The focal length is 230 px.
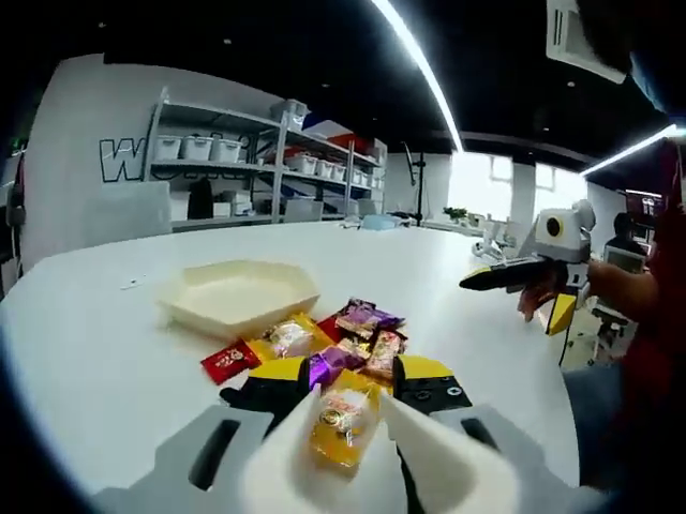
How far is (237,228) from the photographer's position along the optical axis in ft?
3.200

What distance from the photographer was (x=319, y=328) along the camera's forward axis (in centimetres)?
21.7

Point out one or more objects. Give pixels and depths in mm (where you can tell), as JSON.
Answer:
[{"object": "orange-yellow wrapped snack", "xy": [343, 426], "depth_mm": 104}, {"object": "cream hexagonal container", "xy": [238, 291], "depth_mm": 295}, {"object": "white table", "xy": [95, 353]}]

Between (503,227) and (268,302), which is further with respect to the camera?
(503,227)

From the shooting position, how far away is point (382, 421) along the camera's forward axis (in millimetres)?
122

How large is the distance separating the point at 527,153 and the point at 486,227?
284.4 centimetres

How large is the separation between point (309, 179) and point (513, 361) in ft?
10.164

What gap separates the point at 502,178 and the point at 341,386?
5992 mm

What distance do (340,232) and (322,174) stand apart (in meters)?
2.136

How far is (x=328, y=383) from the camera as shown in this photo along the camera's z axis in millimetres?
145

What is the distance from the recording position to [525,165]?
3.940 m

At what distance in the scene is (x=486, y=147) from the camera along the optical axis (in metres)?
4.269

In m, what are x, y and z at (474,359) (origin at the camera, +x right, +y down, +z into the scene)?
(0.128, 0.102, 0.188)

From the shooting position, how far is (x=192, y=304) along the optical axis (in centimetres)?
23.6

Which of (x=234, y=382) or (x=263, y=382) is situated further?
(x=234, y=382)

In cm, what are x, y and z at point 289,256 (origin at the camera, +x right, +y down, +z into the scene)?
(-14.3, -0.4, 54.6)

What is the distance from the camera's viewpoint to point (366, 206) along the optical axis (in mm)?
3451

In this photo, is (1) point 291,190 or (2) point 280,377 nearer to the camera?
(2) point 280,377
